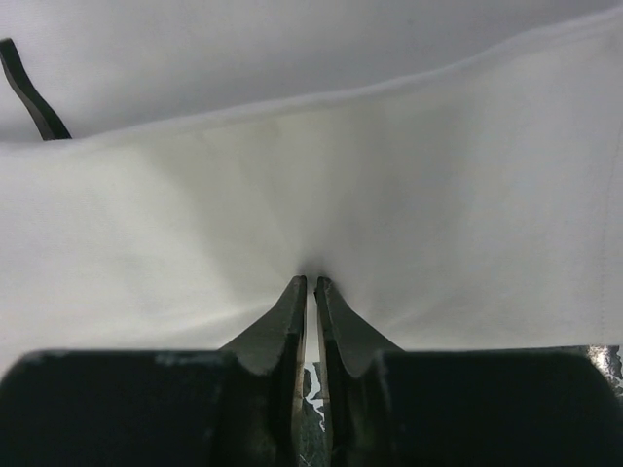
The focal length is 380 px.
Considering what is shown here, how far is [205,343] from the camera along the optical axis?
17.1 cm

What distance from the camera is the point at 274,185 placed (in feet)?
0.44

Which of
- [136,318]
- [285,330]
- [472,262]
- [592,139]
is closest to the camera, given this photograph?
[285,330]

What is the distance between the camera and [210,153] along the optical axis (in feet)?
0.43

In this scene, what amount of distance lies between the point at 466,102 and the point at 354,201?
0.05m

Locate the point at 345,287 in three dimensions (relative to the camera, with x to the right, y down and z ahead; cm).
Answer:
(1.2, 1.9, 14.9)

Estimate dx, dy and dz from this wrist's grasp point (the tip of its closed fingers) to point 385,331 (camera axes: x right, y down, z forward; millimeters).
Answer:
(31, 19, 6)

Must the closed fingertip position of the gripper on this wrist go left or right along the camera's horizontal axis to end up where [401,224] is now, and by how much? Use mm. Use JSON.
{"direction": "right", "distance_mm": 32}

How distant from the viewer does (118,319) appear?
0.17m

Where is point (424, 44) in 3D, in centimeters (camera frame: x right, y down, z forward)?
(3.2, -5.6, 10.9)

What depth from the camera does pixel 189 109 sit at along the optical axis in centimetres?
12.6

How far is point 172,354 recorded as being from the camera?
0.04m

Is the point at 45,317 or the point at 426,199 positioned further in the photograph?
the point at 45,317

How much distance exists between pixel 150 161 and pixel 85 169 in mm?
27

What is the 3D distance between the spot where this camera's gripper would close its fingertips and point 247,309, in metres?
0.03

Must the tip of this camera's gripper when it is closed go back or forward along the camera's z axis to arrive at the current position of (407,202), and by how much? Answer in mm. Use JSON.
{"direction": "back", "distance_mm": 18}

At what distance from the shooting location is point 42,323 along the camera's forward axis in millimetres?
178

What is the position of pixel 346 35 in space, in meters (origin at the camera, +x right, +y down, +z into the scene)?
(0.009, -0.059, 0.111)

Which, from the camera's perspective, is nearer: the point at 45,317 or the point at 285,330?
the point at 285,330

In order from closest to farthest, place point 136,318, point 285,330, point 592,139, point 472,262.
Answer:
point 285,330 < point 592,139 < point 472,262 < point 136,318

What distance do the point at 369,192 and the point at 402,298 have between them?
4.5cm

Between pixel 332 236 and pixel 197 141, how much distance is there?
5.8 centimetres

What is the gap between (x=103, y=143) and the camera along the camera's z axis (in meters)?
0.14

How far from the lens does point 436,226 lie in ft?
0.44

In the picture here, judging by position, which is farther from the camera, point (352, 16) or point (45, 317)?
point (45, 317)

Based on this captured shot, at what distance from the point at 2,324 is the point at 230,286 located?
12.1 centimetres

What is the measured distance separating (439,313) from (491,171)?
0.06 metres
